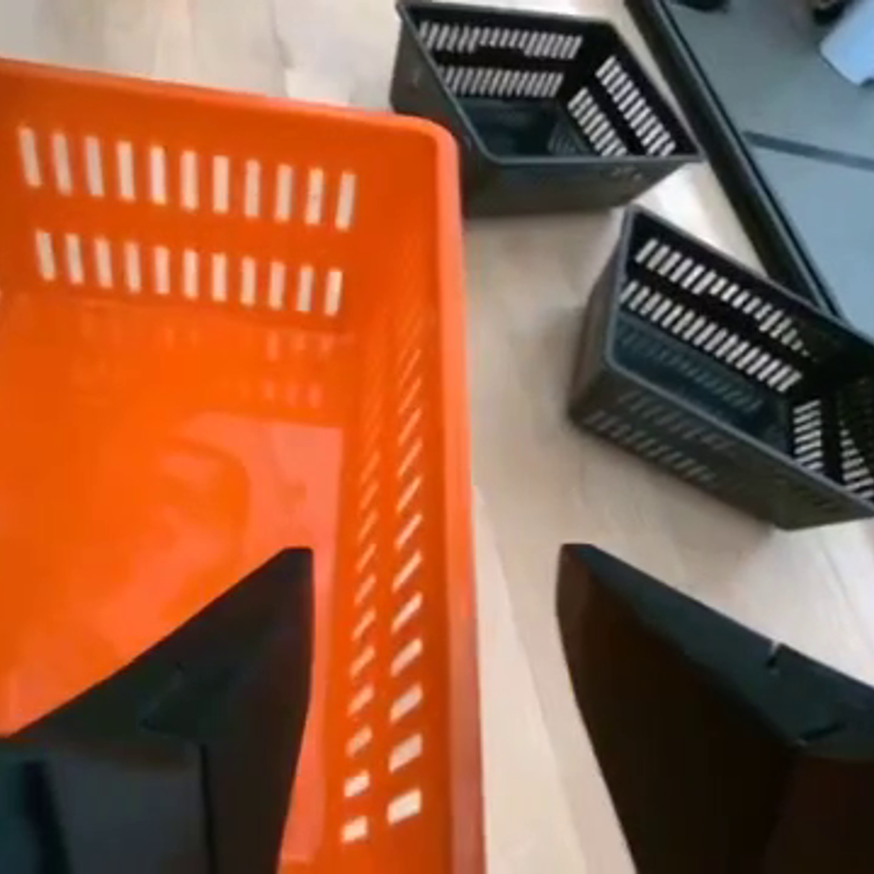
To get to the orange basket at (x=54, y=392) in this view, which way must the black basket at (x=729, y=384) slide, left or right? left
To get the black basket at (x=729, y=384) over to the orange basket at (x=54, y=392), would it have to move closer to the camera or farther from the camera? closer
